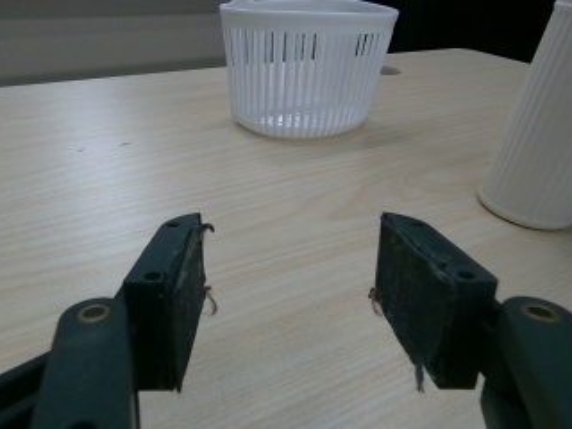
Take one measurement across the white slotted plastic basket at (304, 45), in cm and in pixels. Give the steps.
Actual span ≈ 12.2 cm
Edge pixels: (227, 68), (379, 68)
Span in the image = 379 − 227 = 152 px
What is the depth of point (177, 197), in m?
0.248
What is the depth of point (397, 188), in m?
0.266
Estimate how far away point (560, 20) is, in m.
0.189
